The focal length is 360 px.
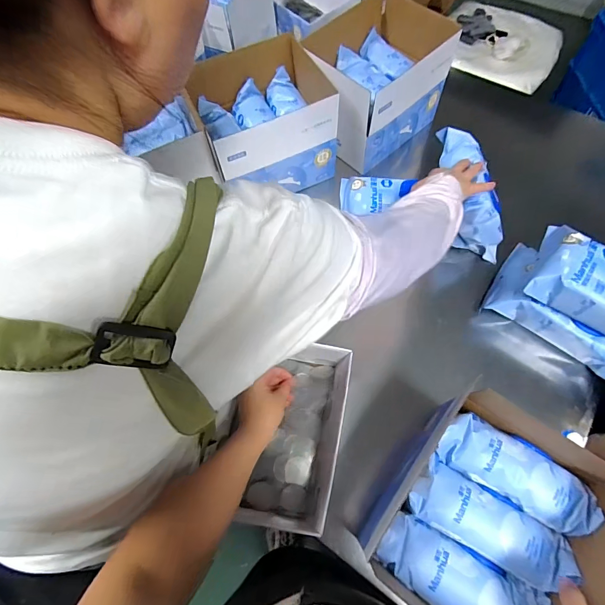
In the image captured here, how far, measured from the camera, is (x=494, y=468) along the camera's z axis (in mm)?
471

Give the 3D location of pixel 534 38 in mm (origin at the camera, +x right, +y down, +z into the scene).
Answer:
(724, -825, 1140)

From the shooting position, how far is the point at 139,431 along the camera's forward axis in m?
0.230

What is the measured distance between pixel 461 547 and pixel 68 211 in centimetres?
53.6

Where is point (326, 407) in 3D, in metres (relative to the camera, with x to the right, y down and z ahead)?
(0.038, 0.170, 0.589)

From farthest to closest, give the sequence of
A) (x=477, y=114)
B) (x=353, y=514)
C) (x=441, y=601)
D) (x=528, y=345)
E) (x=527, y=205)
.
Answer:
(x=527, y=205) > (x=477, y=114) > (x=528, y=345) > (x=353, y=514) > (x=441, y=601)

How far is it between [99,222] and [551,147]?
2091 mm

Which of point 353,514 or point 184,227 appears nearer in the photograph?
point 184,227

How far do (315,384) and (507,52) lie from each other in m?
1.263

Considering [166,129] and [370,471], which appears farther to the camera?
[166,129]

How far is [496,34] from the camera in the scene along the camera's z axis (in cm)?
118.9

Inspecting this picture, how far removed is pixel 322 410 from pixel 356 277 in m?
0.330

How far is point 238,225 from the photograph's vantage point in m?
0.226

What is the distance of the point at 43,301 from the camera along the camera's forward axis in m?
0.176

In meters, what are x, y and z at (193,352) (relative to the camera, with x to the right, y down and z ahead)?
(-0.066, 0.030, 0.220)

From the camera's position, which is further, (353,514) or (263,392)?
(353,514)

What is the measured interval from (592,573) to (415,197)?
0.488 m

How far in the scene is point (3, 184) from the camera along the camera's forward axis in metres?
0.159

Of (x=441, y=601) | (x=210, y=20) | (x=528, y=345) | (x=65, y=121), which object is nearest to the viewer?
(x=65, y=121)

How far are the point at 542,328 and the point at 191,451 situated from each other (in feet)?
1.938

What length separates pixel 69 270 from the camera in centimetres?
17.7

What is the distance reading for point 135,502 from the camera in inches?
15.02

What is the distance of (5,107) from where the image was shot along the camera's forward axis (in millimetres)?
157
